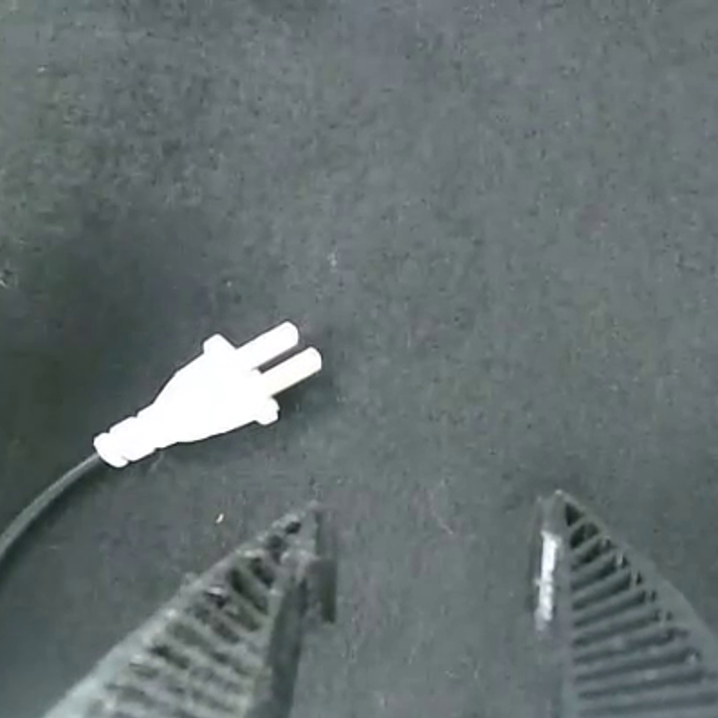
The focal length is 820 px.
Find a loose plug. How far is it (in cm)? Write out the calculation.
Location: (215, 395)
Edge pixels: (195, 357), (217, 434)
Span in pixels = √((217 − 195)² + (434 − 357)²) = 80 px
True span ≈ 1.8 cm
Distance = focal length × true span ÷ span in pixels = 820 × 1.8 ÷ 80 = 18.4 cm
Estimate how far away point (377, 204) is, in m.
0.196
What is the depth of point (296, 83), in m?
0.199
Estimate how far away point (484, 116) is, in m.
0.200
